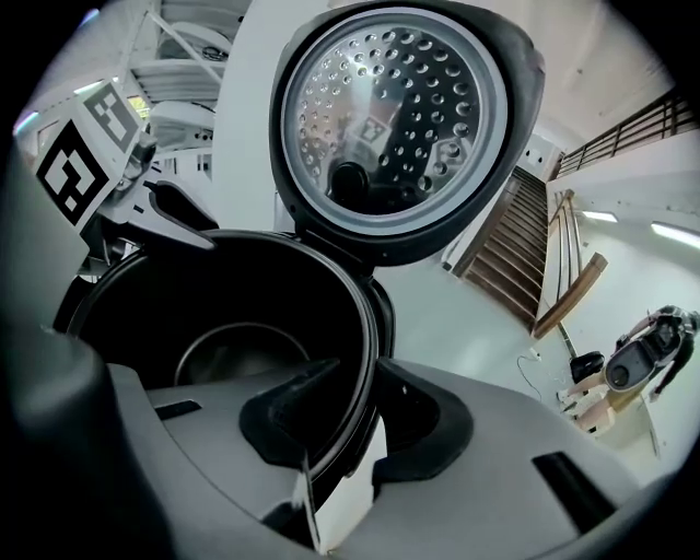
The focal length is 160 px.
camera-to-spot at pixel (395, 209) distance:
14.6 cm
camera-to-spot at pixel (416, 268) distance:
184.3 cm
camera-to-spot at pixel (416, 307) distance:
137.4 cm
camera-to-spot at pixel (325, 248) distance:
20.1 cm
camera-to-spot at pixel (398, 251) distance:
15.2 cm
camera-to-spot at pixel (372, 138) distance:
12.2 cm
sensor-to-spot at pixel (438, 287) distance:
167.3 cm
